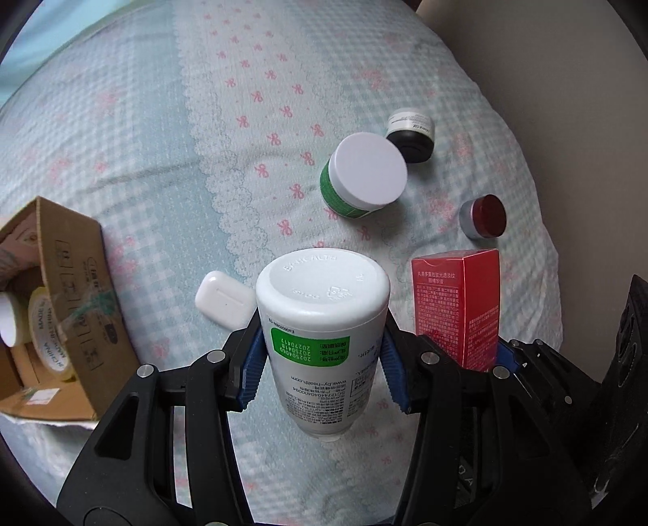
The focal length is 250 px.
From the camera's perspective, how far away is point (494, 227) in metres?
0.25

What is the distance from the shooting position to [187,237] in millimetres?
204

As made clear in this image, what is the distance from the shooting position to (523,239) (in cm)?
30.5

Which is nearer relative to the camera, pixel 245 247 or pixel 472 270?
pixel 472 270

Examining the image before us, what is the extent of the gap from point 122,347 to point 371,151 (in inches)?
10.67

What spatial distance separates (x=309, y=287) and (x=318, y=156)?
19.1 centimetres

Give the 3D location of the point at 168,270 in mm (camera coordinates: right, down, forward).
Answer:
(-144, 21, 196)

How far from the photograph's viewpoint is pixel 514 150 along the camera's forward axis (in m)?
0.34

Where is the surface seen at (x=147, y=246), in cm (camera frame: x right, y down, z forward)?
(-16.7, -0.1, 19.2)

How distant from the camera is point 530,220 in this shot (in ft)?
1.04

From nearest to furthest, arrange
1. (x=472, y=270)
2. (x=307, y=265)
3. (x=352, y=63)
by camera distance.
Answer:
(x=307, y=265) → (x=472, y=270) → (x=352, y=63)

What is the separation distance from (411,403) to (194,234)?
21.3 centimetres

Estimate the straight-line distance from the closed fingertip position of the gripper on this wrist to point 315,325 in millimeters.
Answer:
59

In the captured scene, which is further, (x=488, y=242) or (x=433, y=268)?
(x=488, y=242)

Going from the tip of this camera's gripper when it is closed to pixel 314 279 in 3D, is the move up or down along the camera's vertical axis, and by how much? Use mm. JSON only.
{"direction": "up", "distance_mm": 24}

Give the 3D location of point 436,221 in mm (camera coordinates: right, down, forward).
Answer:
(129, -30, 266)

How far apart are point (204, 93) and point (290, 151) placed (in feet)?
0.42

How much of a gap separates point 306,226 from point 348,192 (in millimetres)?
57

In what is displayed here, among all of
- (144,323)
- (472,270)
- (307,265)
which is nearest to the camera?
(307,265)

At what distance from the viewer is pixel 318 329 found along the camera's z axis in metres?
0.07

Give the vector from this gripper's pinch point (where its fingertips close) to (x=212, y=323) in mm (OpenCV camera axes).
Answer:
(-102, 34, 72)

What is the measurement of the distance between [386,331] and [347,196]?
12.8cm

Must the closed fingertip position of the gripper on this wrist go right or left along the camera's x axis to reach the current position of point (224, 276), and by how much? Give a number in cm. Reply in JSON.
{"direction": "left", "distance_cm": 8.4}

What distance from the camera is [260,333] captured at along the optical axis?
0.306 ft

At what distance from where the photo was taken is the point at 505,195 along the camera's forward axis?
304 millimetres

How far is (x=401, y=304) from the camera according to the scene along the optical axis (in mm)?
246

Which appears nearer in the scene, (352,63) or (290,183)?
(290,183)
